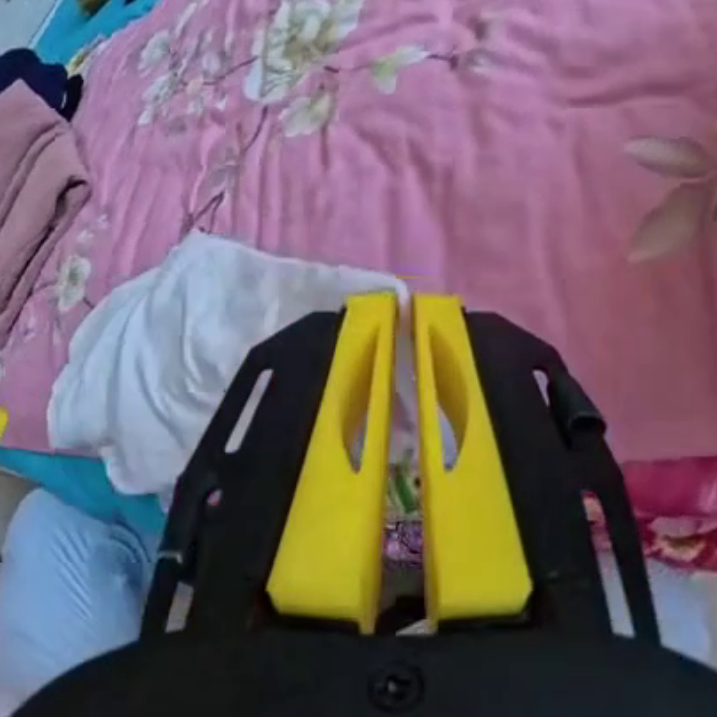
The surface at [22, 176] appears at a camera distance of 68.5 centimetres.
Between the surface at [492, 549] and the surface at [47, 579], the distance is 57.7 centimetres.
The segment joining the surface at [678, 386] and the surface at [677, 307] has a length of 3.8 centimetres.
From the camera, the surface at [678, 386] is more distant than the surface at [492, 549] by 13.9 centimetres.
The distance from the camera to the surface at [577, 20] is 25.9 centimetres.
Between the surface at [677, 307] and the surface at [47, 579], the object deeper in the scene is the surface at [47, 579].
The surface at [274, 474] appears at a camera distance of 7.8 centimetres.
